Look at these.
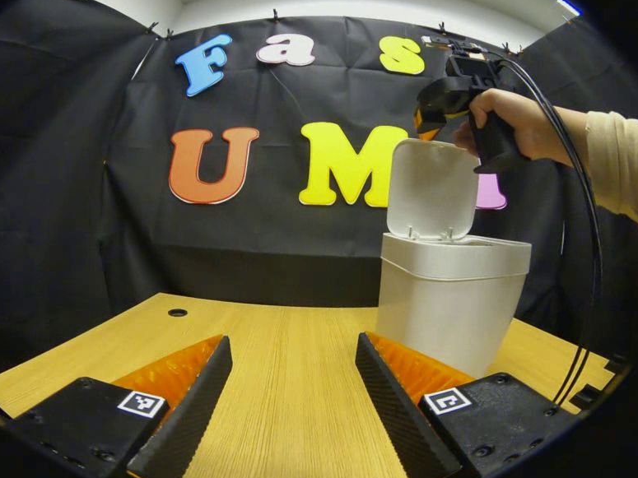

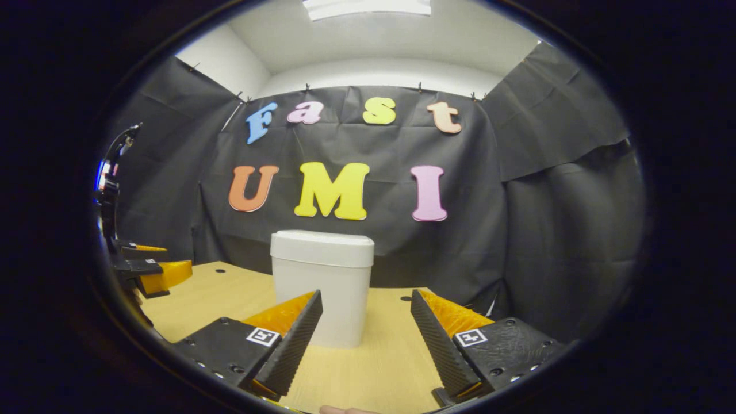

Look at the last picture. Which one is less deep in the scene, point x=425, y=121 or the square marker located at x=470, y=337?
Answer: square marker located at x=470, y=337
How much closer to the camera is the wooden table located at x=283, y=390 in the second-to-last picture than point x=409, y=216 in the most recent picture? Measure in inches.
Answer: 17.9
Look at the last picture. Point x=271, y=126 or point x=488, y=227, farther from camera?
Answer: point x=271, y=126
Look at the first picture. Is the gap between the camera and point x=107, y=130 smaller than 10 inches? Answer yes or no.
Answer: no
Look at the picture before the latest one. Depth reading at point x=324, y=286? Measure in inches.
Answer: 30.0
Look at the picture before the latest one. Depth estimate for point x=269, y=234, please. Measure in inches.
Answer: 29.6
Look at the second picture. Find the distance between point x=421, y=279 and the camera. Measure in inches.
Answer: 31.1
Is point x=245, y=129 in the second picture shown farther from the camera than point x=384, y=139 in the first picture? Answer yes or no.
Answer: yes
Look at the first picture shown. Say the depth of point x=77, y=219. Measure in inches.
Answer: 21.9
